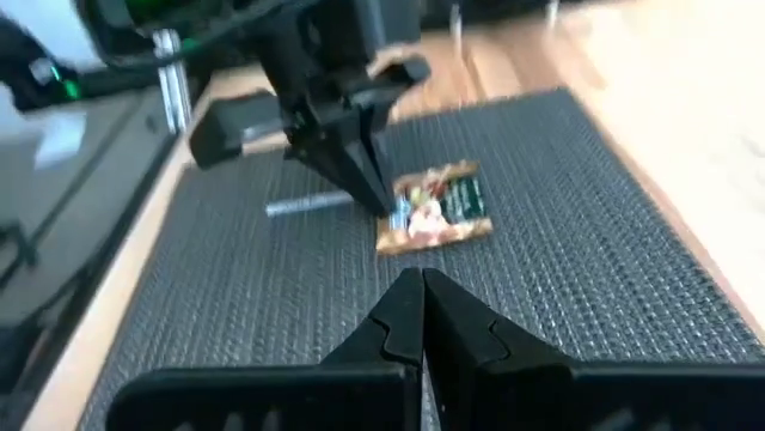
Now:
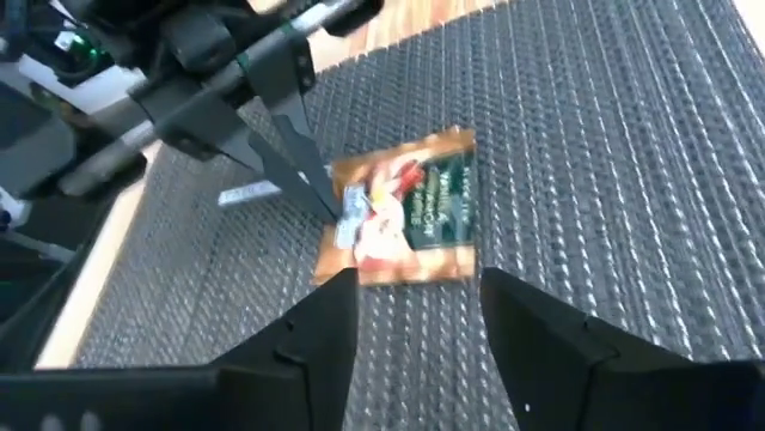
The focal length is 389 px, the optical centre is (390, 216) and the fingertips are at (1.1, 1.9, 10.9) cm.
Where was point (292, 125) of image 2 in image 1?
[379, 147]
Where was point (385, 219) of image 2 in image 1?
[427, 210]
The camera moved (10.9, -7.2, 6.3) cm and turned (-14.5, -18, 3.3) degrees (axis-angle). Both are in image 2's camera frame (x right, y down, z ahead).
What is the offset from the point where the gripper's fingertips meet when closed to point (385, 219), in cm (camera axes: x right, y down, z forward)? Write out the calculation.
Same point in image 1: (427, 210)
Lens distortion: small
Without the rotation = (427, 210) rotated by (14.5, 18, -3.3) degrees = (560, 97)
Disparity in x = 560 - 385 = 175 px
Pixels from centre = 560 - 390 = 170 px
Depth = (focal length * move right - pixels from centre * move ahead) / disparity = (389 * 10.9 - 170 * 6.3) / 175 = (4240.1 - 1071) / 175 = 3169.1 / 175 = 18.1 cm
Right of the camera = (x - centre x) * depth / focal length = (385 - 390) * 18.1 / 389 = -0.2 cm
Down from the camera = (y - centre y) * depth / focal length = (219 - 216) * 18.1 / 389 = 0.1 cm
From the fingertips = (right, down, depth) - fingertips = (-0.2, 0.1, 18.1) - (1.1, 1.9, 10.9) = (-1.3, -1.8, 7.2) cm
Between the fingers? no
